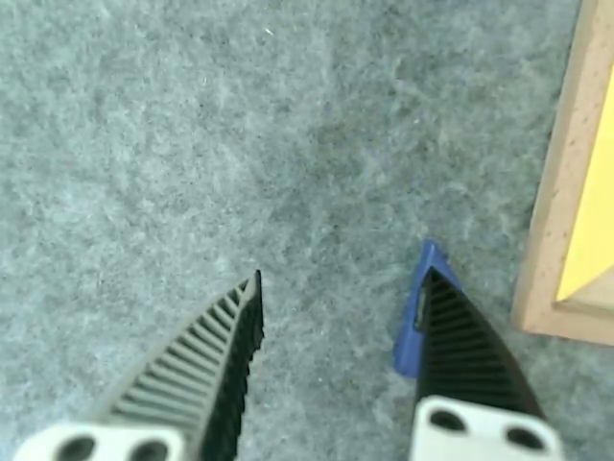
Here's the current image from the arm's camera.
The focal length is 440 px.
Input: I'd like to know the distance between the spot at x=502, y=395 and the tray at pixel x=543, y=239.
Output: 0.081 metres
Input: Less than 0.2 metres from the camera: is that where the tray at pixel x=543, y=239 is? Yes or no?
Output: yes
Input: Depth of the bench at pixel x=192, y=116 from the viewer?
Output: 0.141 metres
